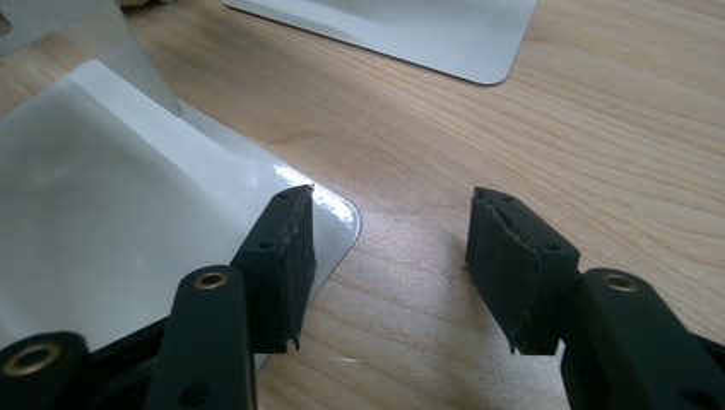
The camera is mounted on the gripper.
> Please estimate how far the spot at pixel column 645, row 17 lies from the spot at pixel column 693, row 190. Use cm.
9.3 centimetres
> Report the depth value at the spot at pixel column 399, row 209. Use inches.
4.7 inches
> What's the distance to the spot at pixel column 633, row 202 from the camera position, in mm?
119 millimetres
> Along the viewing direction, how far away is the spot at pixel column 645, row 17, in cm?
16.6 centimetres
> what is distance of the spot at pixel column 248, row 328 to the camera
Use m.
0.057 metres
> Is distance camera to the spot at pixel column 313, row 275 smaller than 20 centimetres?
yes
